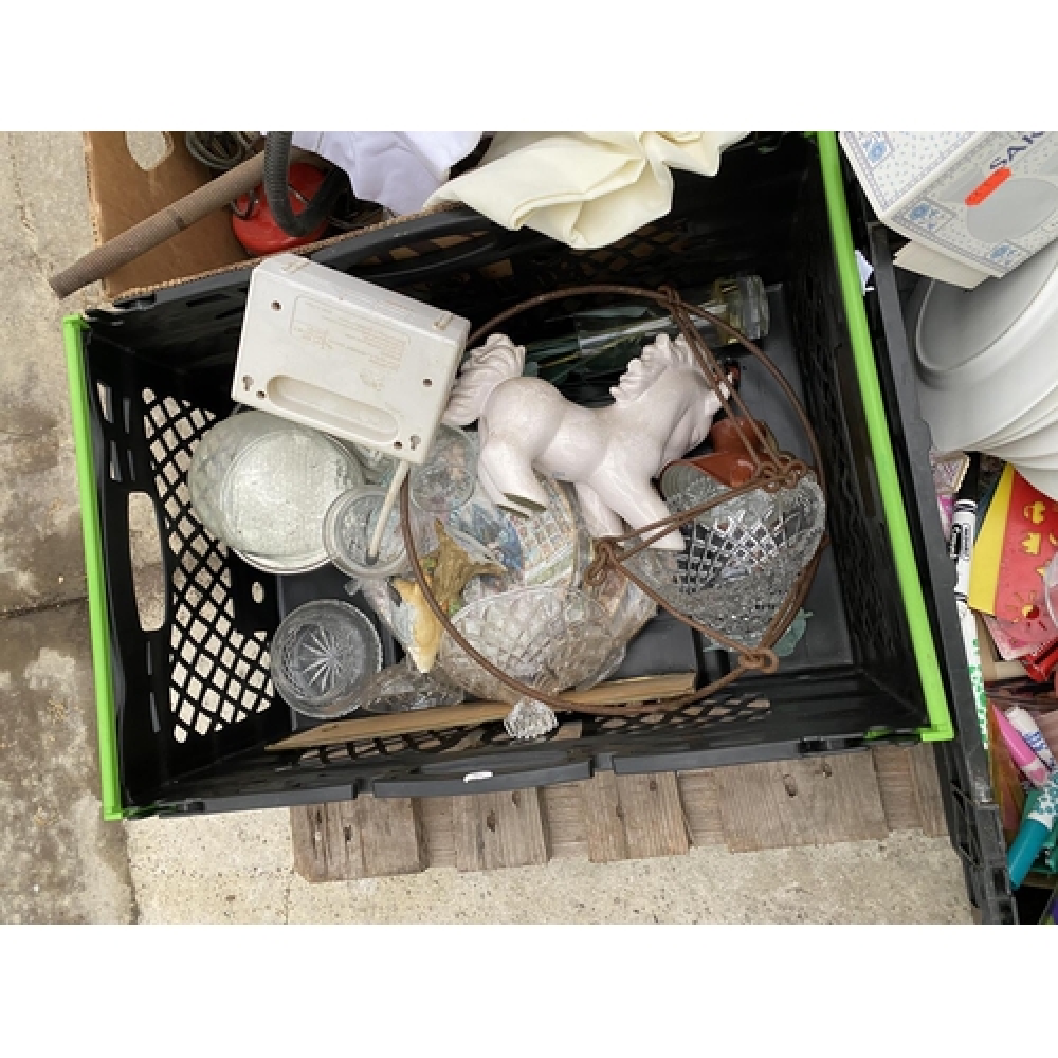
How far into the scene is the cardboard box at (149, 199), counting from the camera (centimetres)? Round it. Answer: Maybe 110 cm.
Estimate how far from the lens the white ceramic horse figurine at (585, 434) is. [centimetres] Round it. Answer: Looks like 100 cm.
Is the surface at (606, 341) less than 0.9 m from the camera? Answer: no
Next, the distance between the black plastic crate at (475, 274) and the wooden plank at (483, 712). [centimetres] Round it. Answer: About 33 cm, straight-line.
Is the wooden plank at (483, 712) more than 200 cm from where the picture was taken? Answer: no
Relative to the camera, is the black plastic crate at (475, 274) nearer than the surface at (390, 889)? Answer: yes
